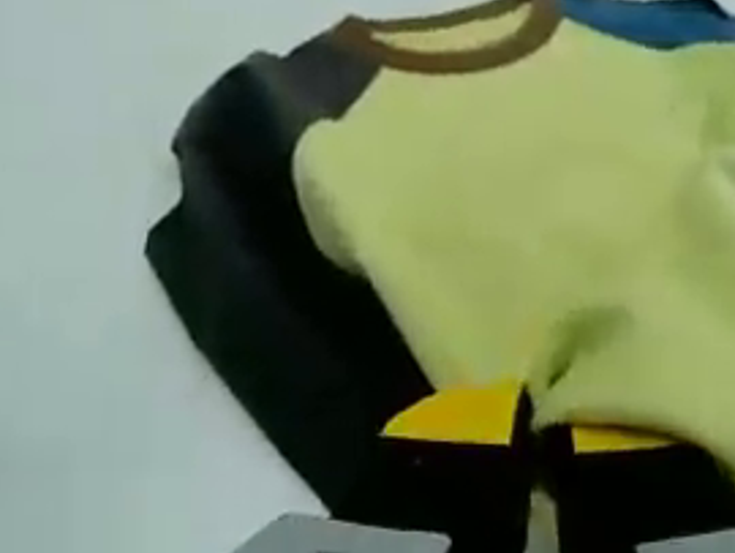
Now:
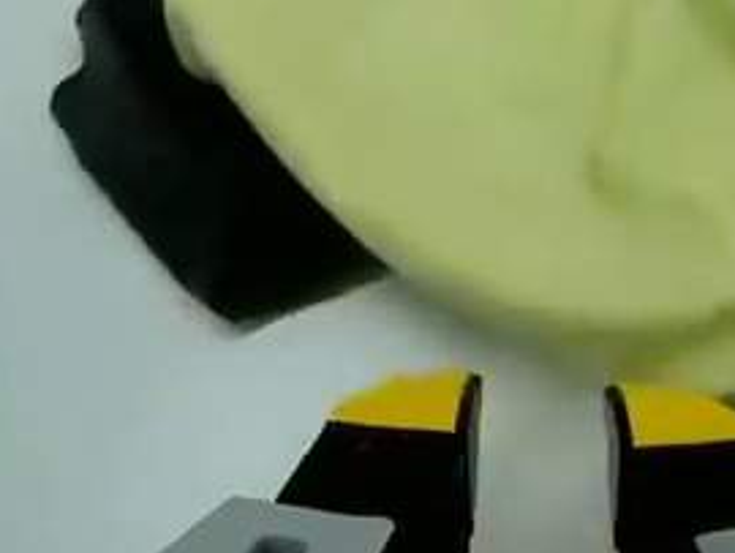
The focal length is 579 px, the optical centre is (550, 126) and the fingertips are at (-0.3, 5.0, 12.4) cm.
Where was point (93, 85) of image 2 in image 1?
[195, 234]
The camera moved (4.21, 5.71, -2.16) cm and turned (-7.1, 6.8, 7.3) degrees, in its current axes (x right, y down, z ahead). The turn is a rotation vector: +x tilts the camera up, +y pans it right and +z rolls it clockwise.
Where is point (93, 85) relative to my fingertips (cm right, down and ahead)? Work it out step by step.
In image 1: (195, 234)
Lens distortion: too large to triangulate
Depth ≈ 19.0 cm
Right of the camera ≈ -19.5 cm
Down from the camera ≈ -1.7 cm
From the fingertips = (right, down, depth) - fingertips = (-19.5, -1.7, 19.0) - (-0.3, 5.0, 12.4) = (-19.2, -6.7, 6.6) cm
Between the fingers? no
